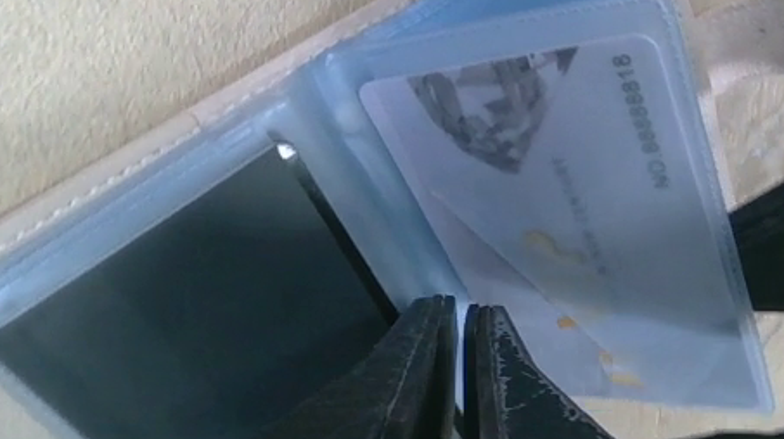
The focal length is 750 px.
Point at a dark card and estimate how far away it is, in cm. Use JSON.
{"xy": [187, 292], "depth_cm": 12.6}
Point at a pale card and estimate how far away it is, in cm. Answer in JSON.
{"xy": [568, 173], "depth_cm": 12.6}
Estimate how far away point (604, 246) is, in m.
0.134
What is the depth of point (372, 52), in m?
0.128
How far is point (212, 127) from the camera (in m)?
0.126
